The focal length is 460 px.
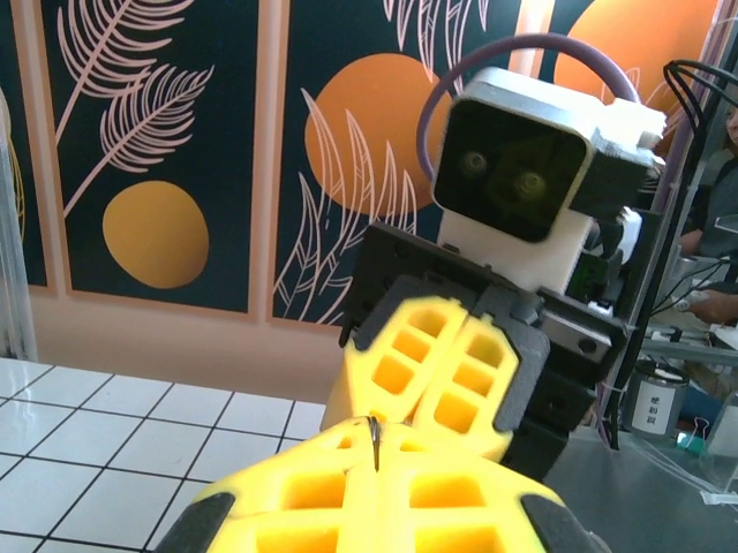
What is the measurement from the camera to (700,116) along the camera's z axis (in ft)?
1.89

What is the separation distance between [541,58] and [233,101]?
17.40 inches

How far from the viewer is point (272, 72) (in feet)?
2.13

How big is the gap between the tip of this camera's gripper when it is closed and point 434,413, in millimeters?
31

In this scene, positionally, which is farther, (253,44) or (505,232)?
(253,44)

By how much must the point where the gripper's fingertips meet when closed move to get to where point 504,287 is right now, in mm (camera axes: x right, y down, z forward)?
(46, -31, 64)

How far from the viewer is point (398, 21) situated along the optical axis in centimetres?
62.0

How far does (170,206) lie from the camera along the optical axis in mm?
724

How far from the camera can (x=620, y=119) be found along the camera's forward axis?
0.13 meters

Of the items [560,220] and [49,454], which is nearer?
[560,220]

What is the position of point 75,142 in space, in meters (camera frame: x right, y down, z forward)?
(-0.452, -0.212, 0.701)

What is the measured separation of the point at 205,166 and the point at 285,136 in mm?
134

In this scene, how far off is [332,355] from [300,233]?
0.718 ft

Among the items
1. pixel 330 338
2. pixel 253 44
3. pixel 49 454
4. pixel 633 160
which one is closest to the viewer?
pixel 633 160

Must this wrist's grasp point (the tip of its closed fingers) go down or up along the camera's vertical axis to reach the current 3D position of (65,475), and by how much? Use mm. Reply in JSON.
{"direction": "down", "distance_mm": 201}

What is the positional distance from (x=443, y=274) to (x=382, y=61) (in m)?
0.56

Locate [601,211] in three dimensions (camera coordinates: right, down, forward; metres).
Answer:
(0.070, -0.020, 0.136)

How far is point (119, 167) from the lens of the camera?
0.71 metres

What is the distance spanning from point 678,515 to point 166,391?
75.3 cm

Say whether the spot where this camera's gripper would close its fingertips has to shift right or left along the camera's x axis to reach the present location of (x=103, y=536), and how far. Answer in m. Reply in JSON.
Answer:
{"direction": "left", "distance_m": 0.278}

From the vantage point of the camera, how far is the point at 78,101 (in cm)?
68.1

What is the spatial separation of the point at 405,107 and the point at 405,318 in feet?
1.89

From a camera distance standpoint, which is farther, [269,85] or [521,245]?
[269,85]

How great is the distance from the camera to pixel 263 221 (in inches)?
28.41

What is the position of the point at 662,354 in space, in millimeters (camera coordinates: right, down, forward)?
(699, 178, 1068)

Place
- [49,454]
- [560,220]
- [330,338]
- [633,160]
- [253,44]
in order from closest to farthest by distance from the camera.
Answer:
[633,160] < [560,220] < [49,454] < [253,44] < [330,338]

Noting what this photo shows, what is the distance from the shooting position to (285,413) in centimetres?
70.7
